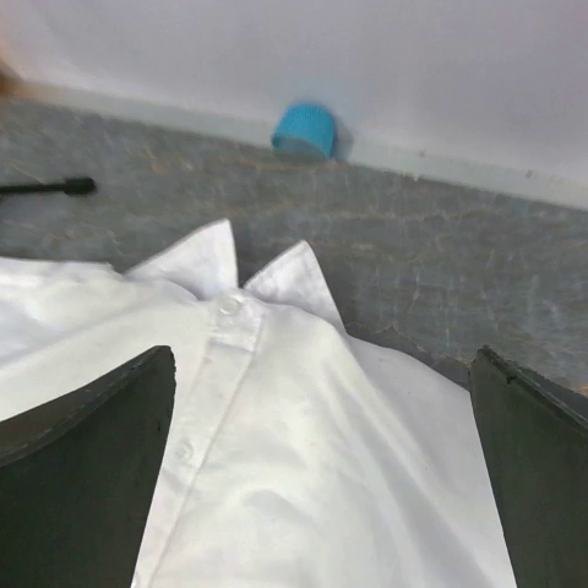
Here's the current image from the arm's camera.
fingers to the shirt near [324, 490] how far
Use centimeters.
That's about 16.7 cm.

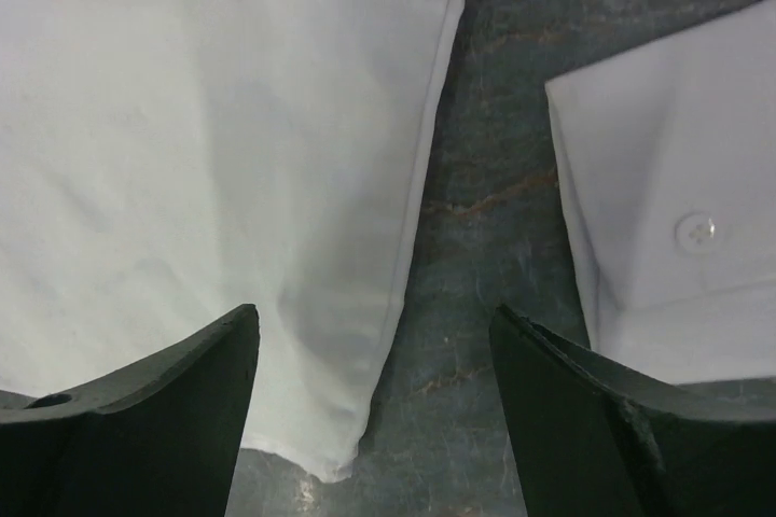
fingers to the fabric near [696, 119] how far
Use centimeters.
That's about 10.7 cm.

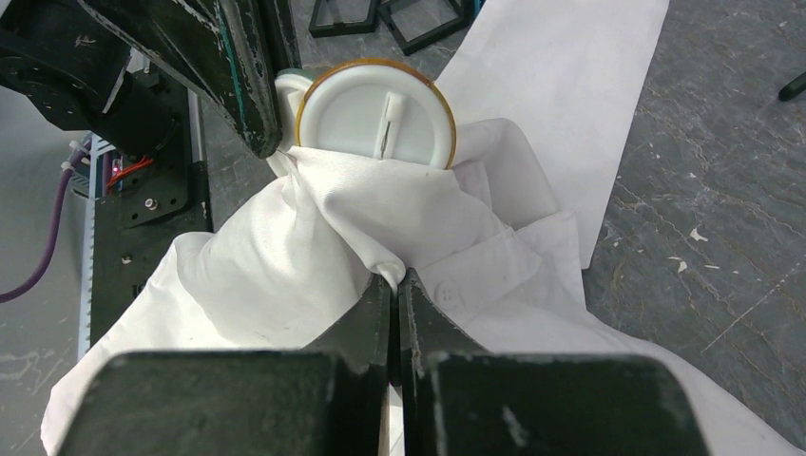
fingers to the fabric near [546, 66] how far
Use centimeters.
That's about 28.7 cm.

